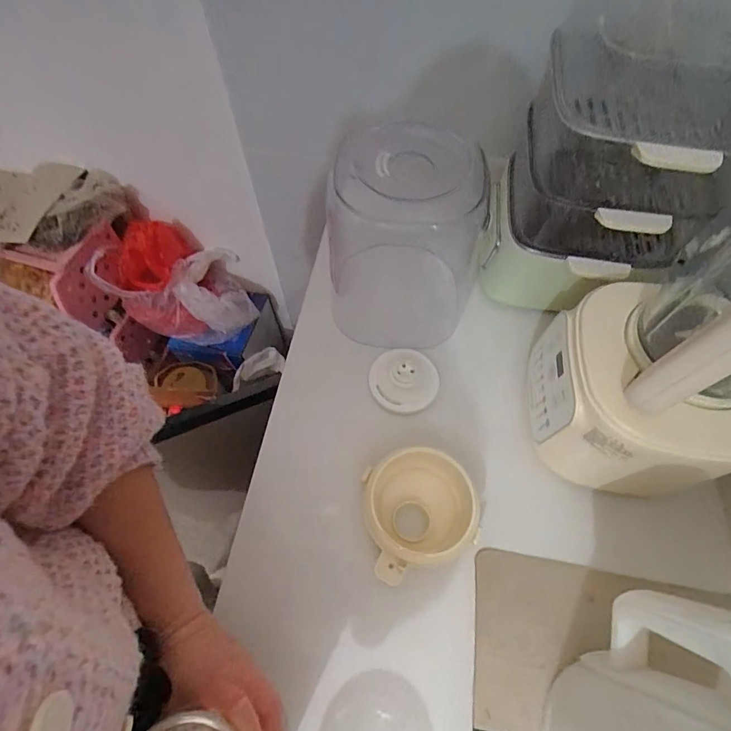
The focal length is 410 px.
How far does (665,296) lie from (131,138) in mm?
1042

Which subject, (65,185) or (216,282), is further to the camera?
(216,282)

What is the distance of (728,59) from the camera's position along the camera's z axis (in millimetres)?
411

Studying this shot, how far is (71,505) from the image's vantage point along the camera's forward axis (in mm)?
297

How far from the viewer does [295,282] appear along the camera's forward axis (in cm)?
109.3

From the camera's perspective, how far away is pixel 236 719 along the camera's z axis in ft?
0.952

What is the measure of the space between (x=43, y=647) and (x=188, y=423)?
469 mm

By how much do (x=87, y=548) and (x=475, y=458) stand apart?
16.32 inches

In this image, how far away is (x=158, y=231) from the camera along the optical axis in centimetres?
89.6

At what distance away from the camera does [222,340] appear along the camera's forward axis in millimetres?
1090

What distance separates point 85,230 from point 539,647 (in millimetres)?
1013

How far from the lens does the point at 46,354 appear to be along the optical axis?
261 mm

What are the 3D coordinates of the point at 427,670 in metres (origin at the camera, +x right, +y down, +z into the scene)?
(0.064, 0.317, 0.421)

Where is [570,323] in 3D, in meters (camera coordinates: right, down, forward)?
(0.228, -0.046, 0.450)

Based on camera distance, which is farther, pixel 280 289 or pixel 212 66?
pixel 280 289

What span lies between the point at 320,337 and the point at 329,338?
0.013 meters

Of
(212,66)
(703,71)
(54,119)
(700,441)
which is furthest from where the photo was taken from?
(54,119)

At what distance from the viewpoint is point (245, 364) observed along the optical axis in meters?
1.132

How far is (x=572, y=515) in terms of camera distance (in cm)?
49.1

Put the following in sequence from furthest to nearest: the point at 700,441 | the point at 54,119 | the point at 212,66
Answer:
the point at 54,119 → the point at 212,66 → the point at 700,441

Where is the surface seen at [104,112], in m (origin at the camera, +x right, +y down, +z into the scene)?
(-0.564, -0.546, 0.875)

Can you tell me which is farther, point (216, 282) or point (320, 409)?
point (216, 282)

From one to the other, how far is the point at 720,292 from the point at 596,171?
23.5 cm
